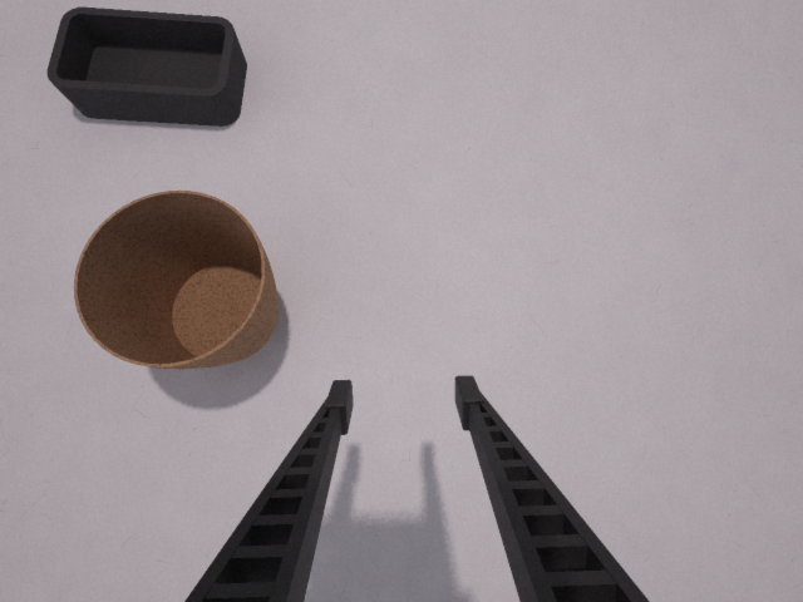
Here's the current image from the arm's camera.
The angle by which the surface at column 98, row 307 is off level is 86 deg.
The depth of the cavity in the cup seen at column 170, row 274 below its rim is 75 millimetres.
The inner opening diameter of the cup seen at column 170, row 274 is 82 millimetres.
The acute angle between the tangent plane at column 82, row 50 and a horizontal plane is 90 deg.
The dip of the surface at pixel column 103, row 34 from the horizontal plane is 90 deg.
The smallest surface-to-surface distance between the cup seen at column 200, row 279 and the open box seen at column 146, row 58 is 97 millimetres.
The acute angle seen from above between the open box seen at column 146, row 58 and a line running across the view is 2 deg.
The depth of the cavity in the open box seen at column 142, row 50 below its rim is 25 millimetres.
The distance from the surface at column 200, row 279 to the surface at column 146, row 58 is 173 millimetres.
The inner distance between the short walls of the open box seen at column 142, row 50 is 101 millimetres.
